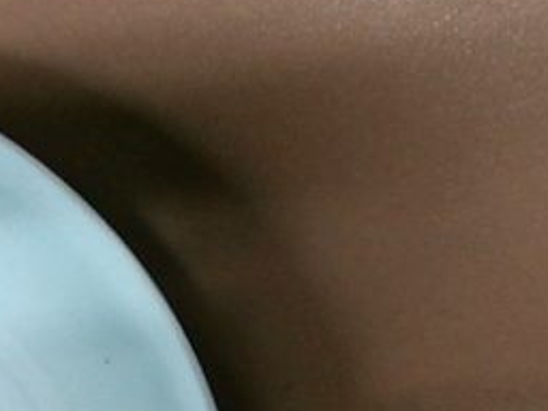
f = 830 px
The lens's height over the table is 14.9 centimetres.
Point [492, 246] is 0.0 centimetres above the table.
